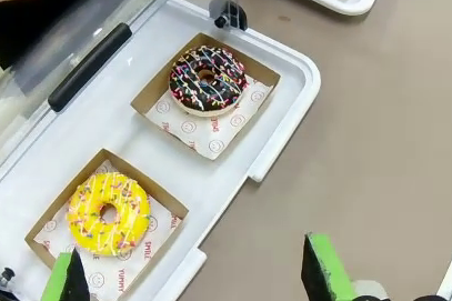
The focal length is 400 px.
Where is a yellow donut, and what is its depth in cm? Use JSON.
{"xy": [99, 237], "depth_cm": 41.3}
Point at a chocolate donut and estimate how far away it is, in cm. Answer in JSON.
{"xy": [208, 79], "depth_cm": 50.7}
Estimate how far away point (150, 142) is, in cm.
49.1
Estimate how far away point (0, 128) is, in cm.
32.9
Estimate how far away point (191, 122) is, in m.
0.489
